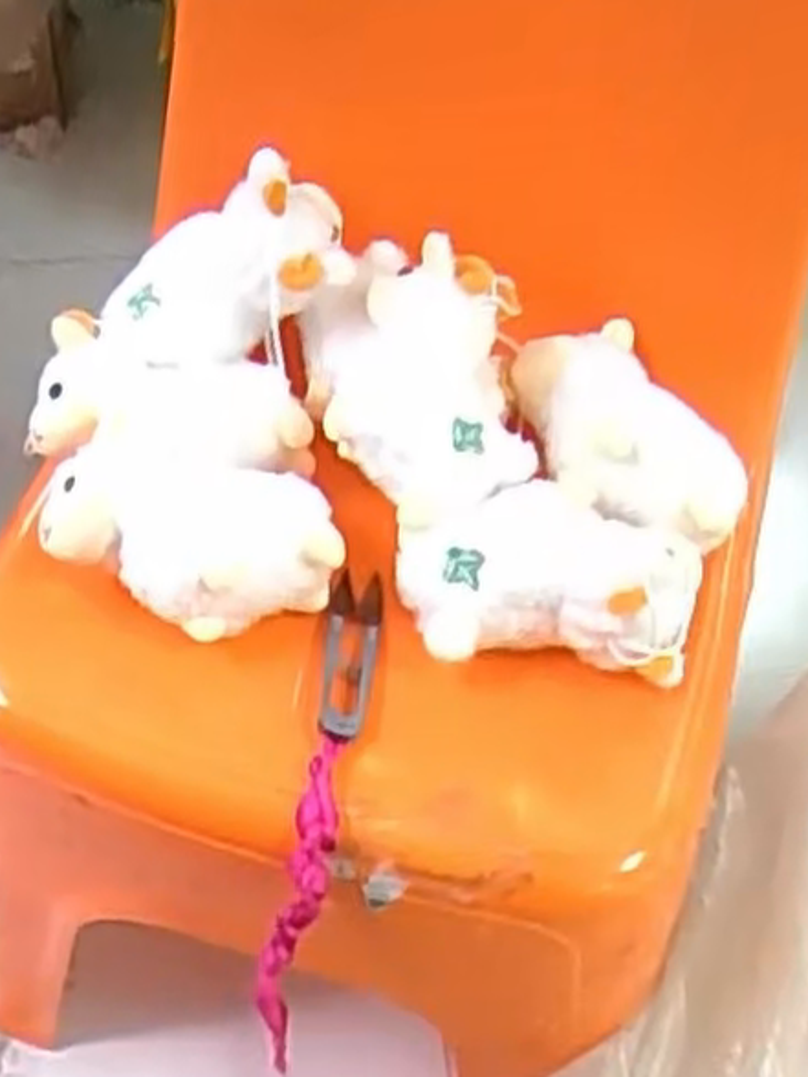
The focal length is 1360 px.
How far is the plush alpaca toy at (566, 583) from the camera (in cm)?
58.1
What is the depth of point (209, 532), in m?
0.552
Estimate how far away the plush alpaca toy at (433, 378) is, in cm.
61.3
